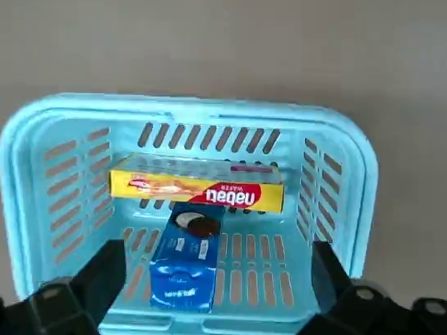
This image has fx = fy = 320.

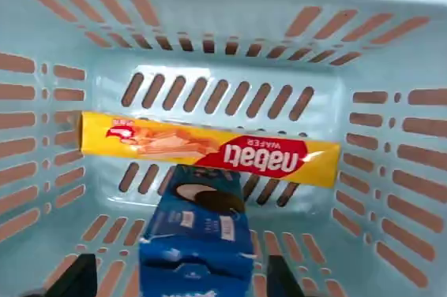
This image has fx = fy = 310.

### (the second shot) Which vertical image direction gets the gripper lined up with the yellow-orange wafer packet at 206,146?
up

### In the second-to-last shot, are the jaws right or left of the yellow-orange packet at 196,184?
right

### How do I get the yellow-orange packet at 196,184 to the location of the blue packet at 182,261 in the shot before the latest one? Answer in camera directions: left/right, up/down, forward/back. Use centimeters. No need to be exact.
left 1; down 6; back 6

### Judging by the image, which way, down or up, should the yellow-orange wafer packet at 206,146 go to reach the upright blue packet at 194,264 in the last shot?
down

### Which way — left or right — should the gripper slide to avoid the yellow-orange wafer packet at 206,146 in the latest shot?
left

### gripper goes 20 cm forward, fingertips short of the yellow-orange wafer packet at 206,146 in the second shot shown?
No.

